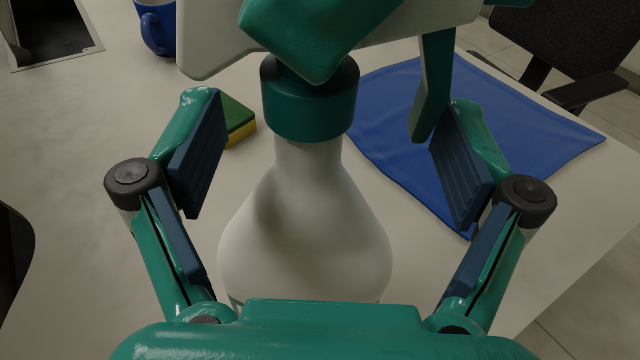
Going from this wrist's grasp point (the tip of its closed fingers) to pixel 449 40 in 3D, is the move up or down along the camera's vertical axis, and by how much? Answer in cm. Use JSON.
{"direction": "up", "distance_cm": 1.9}

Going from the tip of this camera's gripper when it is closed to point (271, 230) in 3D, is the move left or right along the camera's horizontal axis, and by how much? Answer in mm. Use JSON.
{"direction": "left", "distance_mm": 26}

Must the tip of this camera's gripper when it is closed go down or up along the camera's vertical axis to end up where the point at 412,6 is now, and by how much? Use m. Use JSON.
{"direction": "up", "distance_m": 0.023}

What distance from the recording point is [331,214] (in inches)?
5.88

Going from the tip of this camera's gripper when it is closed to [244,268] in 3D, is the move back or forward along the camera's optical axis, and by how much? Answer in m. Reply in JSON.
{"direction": "forward", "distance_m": 0.046}

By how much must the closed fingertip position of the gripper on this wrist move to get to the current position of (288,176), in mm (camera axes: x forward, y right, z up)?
(4, -16, -19)

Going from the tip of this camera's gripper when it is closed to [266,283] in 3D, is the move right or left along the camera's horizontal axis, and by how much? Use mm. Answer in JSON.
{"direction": "left", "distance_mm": 32}

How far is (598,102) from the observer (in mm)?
1882

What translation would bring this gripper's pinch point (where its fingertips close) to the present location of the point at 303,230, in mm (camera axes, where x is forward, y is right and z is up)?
(17, -11, -42)

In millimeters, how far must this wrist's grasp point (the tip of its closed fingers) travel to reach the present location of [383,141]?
388

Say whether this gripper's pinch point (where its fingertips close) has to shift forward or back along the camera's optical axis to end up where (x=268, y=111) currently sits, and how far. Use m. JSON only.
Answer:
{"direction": "back", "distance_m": 0.019}

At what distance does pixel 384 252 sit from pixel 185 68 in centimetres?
13.4

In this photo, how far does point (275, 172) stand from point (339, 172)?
2.7cm

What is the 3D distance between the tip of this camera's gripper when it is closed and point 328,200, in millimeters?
31

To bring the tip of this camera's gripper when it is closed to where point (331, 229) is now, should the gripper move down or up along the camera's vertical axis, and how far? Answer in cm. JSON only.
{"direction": "down", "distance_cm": 4.2}

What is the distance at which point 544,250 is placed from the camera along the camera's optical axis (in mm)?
407

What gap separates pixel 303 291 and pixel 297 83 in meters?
0.12

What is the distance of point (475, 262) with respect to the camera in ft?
0.27

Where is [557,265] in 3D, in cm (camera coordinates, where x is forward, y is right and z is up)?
(39.4, 26.7, -9.6)

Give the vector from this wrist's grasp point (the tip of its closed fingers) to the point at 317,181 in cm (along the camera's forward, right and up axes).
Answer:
(0.3, -0.5, -2.1)
